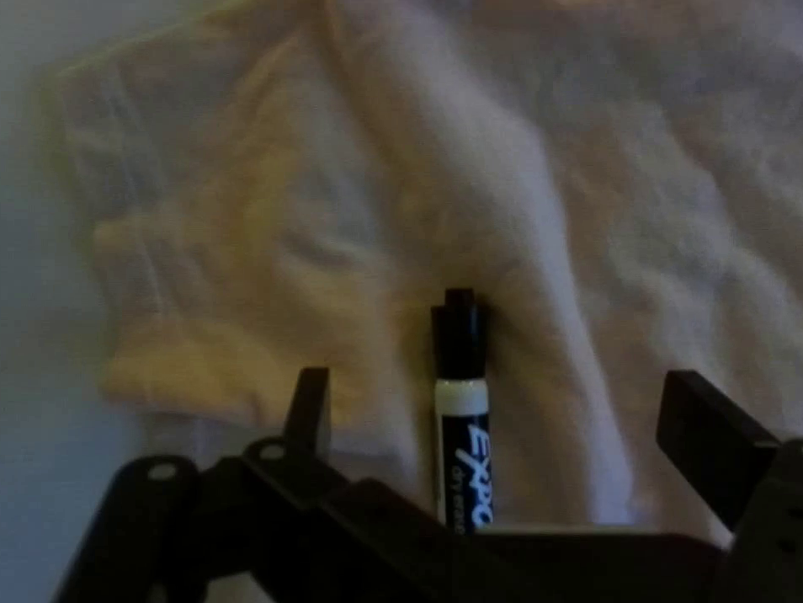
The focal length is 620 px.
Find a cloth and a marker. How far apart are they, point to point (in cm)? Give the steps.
Cloth: at (513, 208), depth ~ 19.5 cm
Marker: at (462, 418), depth ~ 20.3 cm
Offset across the image ~ 7.0 cm
Depth offset = 20.3 - 19.5 = 0.8 cm
Straight-line distance = sqrt(offset across the image**2 + depth offset**2) = sqrt(7.0**2 + 0.8**2) = 7.0 cm
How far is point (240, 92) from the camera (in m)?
0.219
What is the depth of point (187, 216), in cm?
22.7
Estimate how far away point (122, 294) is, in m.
0.237
